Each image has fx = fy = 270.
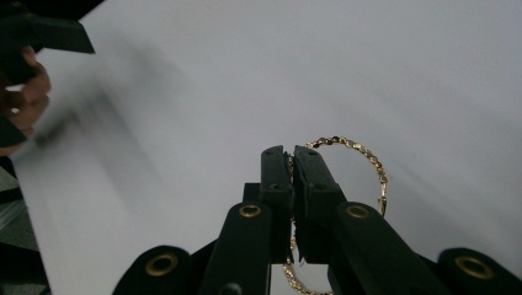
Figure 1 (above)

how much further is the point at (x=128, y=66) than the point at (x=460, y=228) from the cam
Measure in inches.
roughly 6 inches
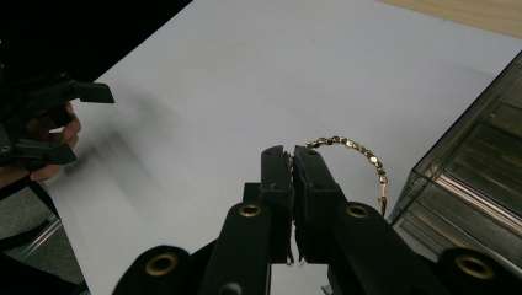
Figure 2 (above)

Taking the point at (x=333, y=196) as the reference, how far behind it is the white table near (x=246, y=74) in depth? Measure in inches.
roughly 12 inches
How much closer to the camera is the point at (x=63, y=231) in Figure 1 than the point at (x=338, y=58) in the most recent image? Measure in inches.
4 inches
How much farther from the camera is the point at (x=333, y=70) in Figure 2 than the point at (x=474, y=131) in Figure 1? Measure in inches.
6 inches
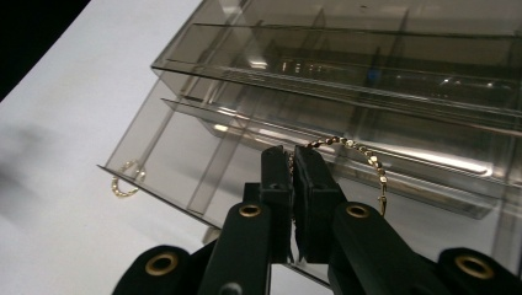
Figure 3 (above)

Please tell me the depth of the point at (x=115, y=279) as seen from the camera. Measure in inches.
roughly 10 inches
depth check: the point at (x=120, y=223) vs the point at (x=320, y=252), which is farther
the point at (x=120, y=223)
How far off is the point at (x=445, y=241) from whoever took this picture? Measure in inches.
roughly 7 inches
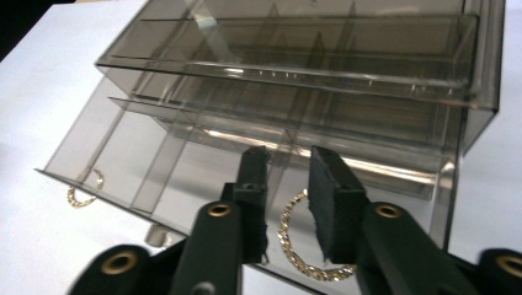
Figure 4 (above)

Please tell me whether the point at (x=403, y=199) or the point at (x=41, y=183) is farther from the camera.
the point at (x=41, y=183)
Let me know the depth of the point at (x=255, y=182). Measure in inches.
roughly 3 inches
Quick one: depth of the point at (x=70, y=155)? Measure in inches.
roughly 7 inches
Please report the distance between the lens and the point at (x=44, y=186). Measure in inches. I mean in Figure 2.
roughly 15 inches
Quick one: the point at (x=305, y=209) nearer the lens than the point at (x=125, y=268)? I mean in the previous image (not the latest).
yes
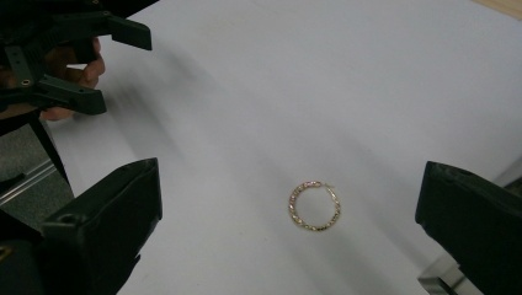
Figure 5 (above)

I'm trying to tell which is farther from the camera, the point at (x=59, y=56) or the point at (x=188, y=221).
the point at (x=59, y=56)
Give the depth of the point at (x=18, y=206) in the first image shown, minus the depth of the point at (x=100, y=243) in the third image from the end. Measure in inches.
33 inches
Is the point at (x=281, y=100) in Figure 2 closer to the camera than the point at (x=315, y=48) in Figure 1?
no
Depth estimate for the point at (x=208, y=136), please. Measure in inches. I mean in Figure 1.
roughly 9 inches
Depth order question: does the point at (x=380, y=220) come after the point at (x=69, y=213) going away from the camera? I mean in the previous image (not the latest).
no
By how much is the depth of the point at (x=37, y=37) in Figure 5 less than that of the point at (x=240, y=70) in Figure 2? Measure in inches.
6 inches
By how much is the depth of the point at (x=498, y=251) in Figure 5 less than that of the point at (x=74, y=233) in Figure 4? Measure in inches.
8 inches
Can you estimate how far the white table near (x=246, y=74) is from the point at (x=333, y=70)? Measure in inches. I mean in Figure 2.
roughly 5 inches
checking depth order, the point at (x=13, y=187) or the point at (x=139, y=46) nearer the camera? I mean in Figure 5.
the point at (x=139, y=46)
